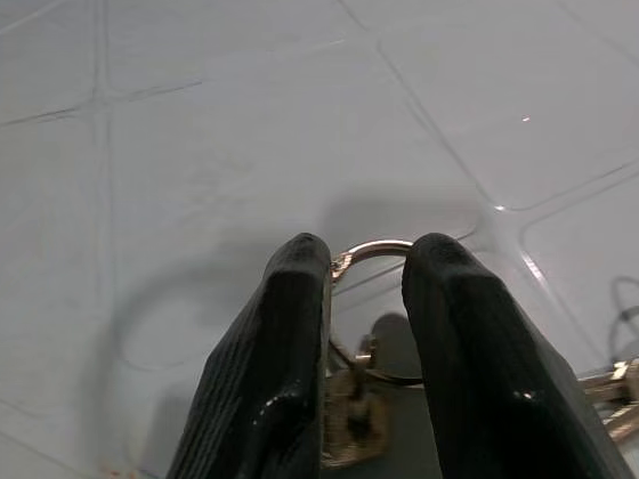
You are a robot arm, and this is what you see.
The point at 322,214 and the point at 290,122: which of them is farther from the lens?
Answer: The point at 290,122
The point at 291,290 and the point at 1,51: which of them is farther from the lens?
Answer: The point at 1,51
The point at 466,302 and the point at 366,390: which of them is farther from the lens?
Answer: The point at 366,390
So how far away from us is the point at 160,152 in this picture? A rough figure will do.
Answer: ~159 mm
